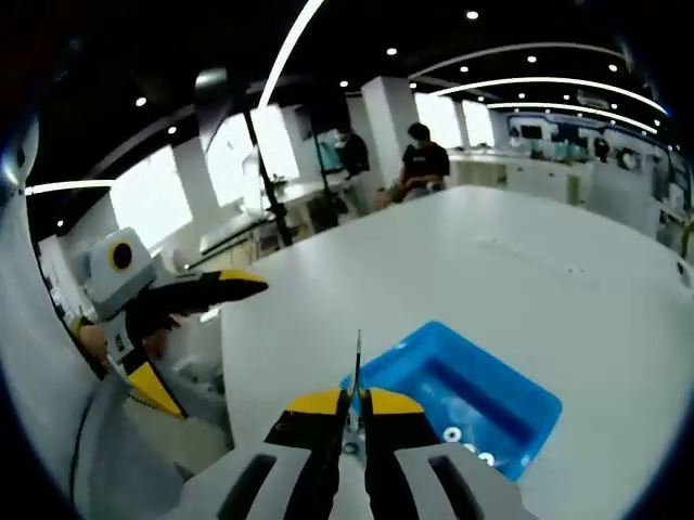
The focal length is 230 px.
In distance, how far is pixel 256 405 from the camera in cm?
23.9

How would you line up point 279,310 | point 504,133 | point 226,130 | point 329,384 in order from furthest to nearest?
1. point 504,133
2. point 226,130
3. point 279,310
4. point 329,384

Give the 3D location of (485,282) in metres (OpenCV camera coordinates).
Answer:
(0.227, 0.011, 0.345)

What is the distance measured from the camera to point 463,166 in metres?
2.667

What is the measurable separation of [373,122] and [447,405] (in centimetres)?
430.5

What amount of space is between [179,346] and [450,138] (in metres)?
5.865

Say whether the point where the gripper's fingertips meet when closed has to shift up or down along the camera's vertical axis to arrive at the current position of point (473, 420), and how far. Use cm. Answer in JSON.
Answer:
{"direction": "down", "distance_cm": 7.7}

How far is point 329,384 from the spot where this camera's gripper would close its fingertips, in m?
0.150

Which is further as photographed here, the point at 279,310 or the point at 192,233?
the point at 192,233

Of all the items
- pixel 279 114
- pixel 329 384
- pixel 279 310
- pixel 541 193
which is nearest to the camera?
pixel 329 384

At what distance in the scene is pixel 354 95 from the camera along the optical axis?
11.546ft

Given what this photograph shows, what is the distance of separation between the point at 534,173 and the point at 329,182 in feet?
7.269

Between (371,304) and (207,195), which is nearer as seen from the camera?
(371,304)

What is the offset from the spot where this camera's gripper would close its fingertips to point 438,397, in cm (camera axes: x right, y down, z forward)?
(8.6, 6.3, 7.7)

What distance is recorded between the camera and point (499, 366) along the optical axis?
162mm

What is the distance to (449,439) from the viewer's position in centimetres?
15.7

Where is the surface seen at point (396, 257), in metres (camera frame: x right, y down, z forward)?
(0.097, -0.041, 0.496)

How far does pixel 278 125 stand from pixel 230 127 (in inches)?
35.07

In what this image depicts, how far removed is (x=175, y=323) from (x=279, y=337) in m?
0.174

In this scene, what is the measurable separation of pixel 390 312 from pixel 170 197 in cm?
443.5

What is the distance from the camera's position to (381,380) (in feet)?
0.703

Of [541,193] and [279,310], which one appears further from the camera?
[541,193]

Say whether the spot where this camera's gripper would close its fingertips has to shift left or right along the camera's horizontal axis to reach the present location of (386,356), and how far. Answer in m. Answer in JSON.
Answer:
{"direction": "right", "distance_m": 0.029}

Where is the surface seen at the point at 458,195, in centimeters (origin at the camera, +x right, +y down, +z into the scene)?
(45.0, -34.1, 85.7)

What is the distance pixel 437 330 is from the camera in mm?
226

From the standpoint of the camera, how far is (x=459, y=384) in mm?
205

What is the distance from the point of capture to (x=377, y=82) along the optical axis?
2754 mm
